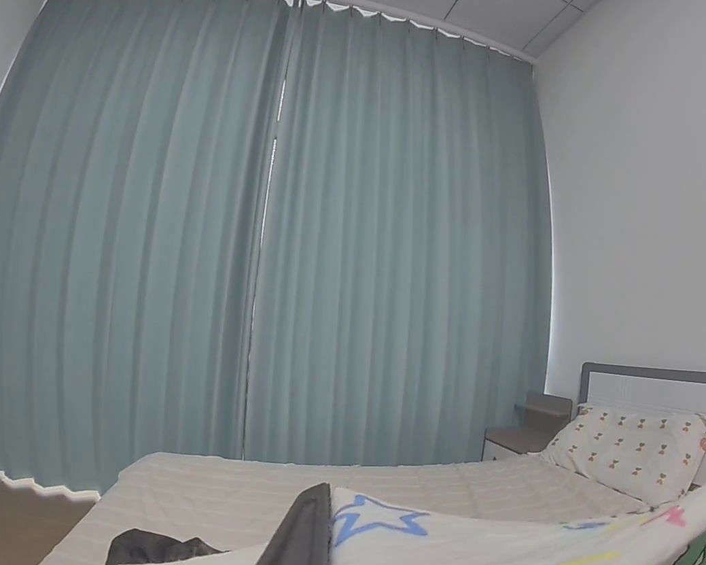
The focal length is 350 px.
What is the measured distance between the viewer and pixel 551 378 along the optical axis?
1.856 meters

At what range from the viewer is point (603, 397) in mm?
1444

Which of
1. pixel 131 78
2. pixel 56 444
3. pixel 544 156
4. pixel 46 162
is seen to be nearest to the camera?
pixel 56 444

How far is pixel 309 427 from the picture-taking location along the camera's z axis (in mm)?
1539

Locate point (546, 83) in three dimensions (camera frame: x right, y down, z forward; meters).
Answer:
(1.318, -1.362, 2.070)

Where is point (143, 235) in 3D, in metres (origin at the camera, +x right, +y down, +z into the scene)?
(-0.965, -0.231, 1.471)

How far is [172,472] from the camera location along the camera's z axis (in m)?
0.980

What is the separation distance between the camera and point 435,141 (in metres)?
1.896

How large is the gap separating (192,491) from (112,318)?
934mm

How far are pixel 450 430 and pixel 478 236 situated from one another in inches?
41.35

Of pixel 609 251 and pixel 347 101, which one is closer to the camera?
pixel 609 251

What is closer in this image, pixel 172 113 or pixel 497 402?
pixel 172 113

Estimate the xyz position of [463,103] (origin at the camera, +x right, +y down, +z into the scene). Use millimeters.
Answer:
(677, -1092, 1989)

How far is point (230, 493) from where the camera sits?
91.1 cm

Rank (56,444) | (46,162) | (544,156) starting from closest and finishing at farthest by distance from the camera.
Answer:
(56,444) → (46,162) → (544,156)

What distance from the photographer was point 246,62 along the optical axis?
1.687m

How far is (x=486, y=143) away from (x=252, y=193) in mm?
1390

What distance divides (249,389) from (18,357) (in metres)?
1.191

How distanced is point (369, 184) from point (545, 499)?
5.103 ft

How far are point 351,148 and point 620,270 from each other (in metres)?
1.470

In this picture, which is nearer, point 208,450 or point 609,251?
point 208,450

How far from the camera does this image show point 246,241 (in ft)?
5.171

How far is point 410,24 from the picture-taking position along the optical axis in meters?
1.991
